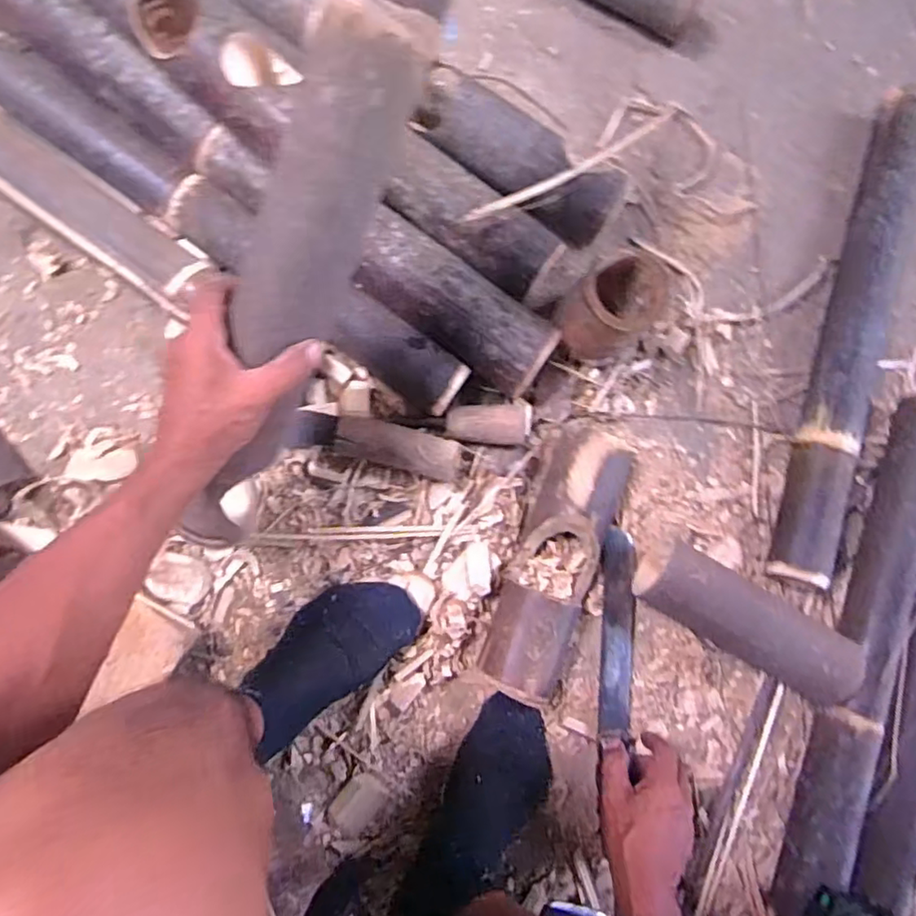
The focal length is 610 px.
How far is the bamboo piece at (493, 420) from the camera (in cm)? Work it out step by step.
Edges: (445, 431), (532, 421)
True size ≈ 9.3 cm
Size in the image = √((532 − 445)² + (431 − 421)²) = 88 px
Distance from the camera = focal length × true size ÷ size in the image = 610 × 9.3 ÷ 88 = 64.5 cm
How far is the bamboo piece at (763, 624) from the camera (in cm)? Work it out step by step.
Edges: (640, 558), (861, 688)
True size ≈ 26.2 cm
Size in the image = √((861 − 640)² + (688 − 558)²) = 256 px
Distance from the camera = focal length × true size ÷ size in the image = 610 × 26.2 ÷ 256 = 62.4 cm
